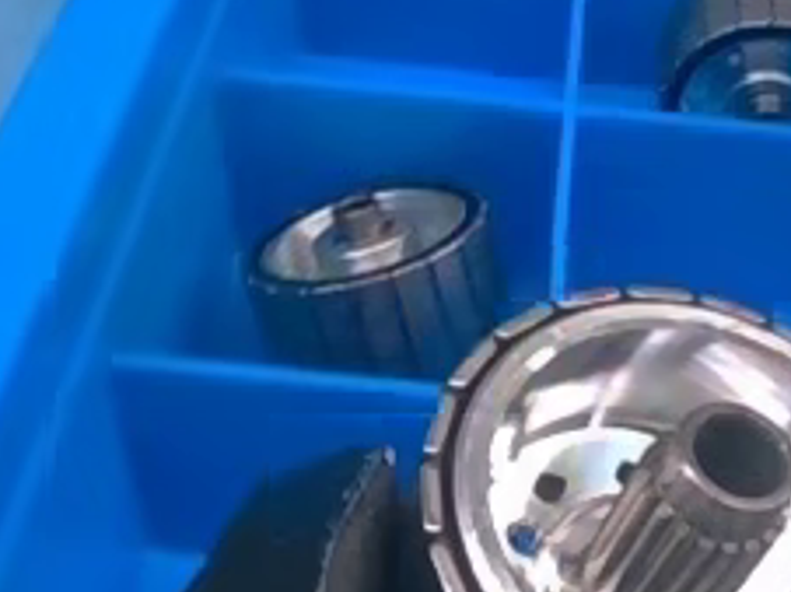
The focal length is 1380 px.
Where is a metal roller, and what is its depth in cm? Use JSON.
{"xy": [379, 285], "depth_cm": 17.1}
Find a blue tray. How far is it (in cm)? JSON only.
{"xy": [288, 26], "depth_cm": 23.1}
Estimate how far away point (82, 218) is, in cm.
13.8
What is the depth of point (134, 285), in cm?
15.5
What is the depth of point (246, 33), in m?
0.20
